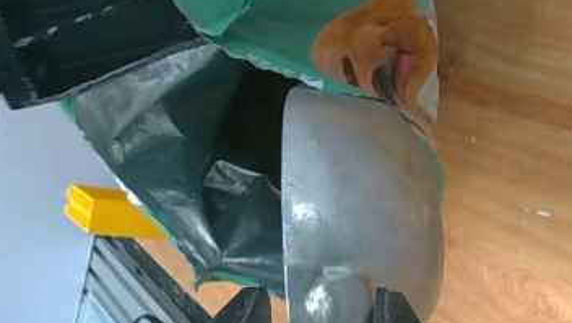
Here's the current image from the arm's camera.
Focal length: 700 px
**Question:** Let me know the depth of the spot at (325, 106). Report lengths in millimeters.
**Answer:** 187

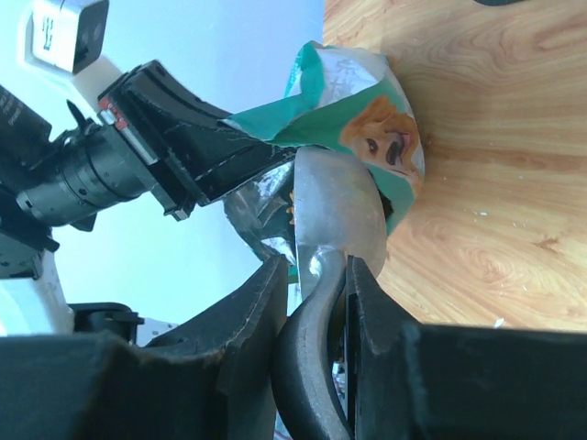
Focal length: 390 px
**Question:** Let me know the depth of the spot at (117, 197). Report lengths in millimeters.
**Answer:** 302

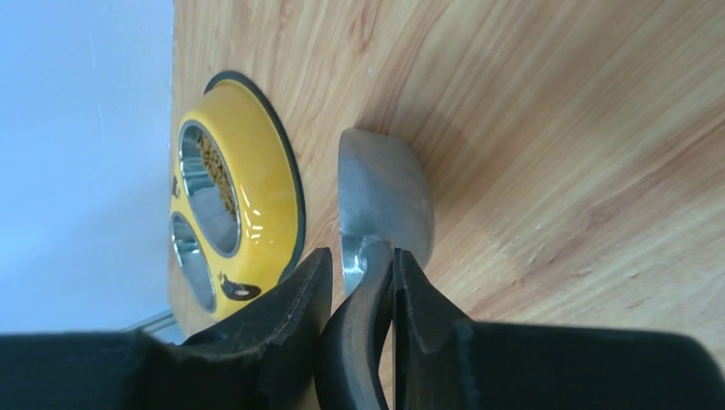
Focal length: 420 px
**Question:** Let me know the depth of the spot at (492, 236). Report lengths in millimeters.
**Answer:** 219

